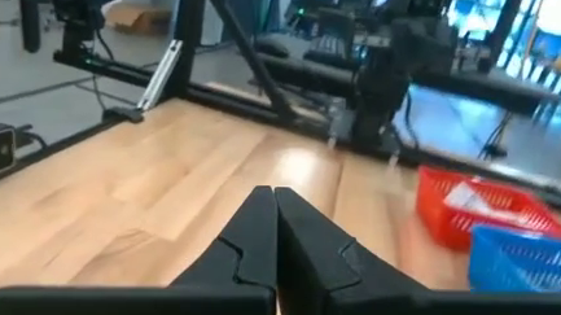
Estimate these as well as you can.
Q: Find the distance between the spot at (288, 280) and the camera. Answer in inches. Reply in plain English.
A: Along the camera's viewing axis, the spot at (288, 280) is 3.3 inches out.
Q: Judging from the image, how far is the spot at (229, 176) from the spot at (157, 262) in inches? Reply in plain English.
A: The spot at (229, 176) and the spot at (157, 262) sit about 7.8 inches from each other.
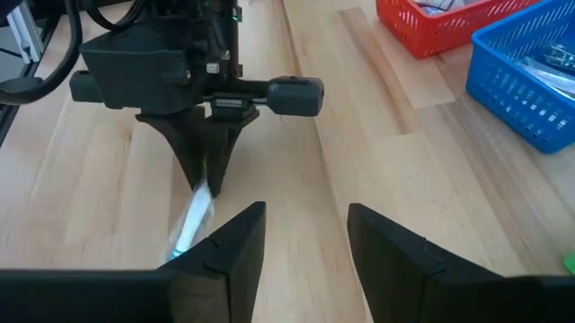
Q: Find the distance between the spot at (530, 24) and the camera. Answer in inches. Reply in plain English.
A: Along the camera's viewing axis, the spot at (530, 24) is 10.0 inches out.
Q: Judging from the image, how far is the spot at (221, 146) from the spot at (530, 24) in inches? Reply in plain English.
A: The spot at (221, 146) and the spot at (530, 24) sit about 11.3 inches from each other.
